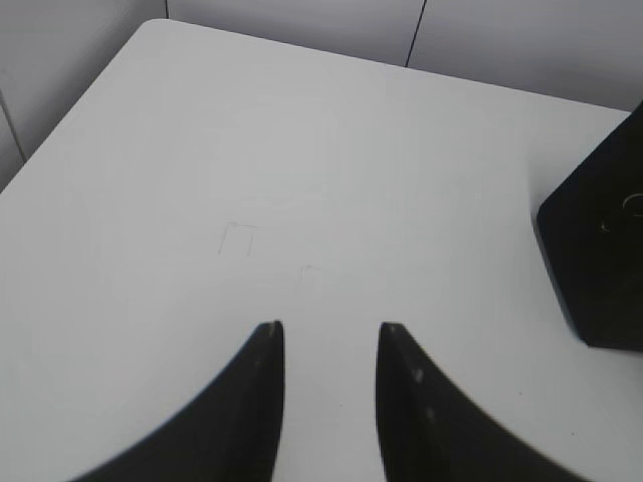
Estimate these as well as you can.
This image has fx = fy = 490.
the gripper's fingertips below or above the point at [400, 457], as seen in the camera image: Above
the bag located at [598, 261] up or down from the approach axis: Down
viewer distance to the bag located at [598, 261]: 37.8 centimetres
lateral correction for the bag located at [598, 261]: Right by 20.4 centimetres
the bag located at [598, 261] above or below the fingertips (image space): Above
